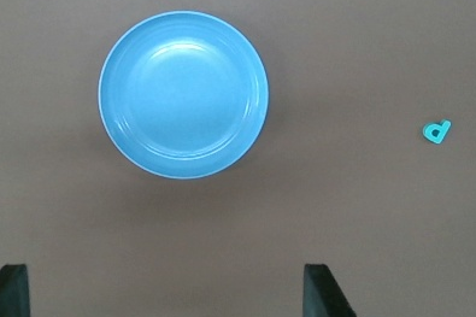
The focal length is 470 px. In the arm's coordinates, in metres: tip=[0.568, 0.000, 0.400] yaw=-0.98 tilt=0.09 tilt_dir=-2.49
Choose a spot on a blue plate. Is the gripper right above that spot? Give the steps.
Blue plate: at (183, 81)
Where the gripper would land: (185, 89)
Offset right in the picture ≈ -0.002 m
Offset up in the picture ≈ 0.010 m
Picture right, in the arm's axes = (cos(yaw), sin(yaw)) = (cos(-0.98), sin(-0.98)) = (0.557, -0.830)
Picture up, in the arm's axes = (-sin(yaw), cos(yaw)) = (0.830, 0.557)
Move = offset right × picture right + offset up × picture up = -0.002 × (0.557, -0.830) + 0.010 × (0.830, 0.557) = (0.007, 0.007) m
Goal = tip + move = (0.568, 0.000) + (0.007, 0.007) = (0.575, 0.007) m
Distance to move = √(0.007² + 0.007²) = 0.010 m
Lined up (within 0.02 m)? 0.010 < 0.02, so yes
